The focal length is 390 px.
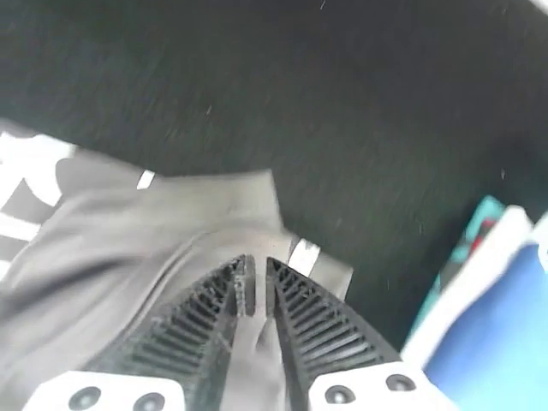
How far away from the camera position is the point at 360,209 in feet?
0.76

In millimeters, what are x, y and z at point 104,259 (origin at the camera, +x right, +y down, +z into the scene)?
(-83, 30, 197)

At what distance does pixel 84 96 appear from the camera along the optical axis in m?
0.21

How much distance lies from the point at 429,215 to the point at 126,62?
196 millimetres

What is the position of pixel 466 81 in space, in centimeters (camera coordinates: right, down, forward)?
(12.3, -7.4, 24.6)

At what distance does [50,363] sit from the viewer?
19.0 centimetres

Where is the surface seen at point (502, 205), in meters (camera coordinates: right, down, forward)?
(0.144, 0.004, 0.243)

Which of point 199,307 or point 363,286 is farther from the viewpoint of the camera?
point 363,286

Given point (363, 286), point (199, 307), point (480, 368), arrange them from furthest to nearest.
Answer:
1. point (363, 286)
2. point (480, 368)
3. point (199, 307)

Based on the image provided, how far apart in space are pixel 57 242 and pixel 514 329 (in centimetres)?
22.1

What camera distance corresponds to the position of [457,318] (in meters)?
0.20

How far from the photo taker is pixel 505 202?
24.4 centimetres

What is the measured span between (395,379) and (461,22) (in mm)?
246

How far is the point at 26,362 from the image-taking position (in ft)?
0.62

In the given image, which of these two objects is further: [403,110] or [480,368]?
[403,110]

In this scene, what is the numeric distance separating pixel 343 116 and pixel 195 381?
0.18 metres

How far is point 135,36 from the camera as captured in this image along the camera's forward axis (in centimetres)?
21.5

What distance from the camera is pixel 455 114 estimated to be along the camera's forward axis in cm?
24.4

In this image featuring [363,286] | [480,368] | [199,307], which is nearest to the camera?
[199,307]

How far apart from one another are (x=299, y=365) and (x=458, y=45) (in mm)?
239

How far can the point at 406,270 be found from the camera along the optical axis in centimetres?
23.3

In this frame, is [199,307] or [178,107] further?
[178,107]

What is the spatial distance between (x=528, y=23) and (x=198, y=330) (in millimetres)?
290
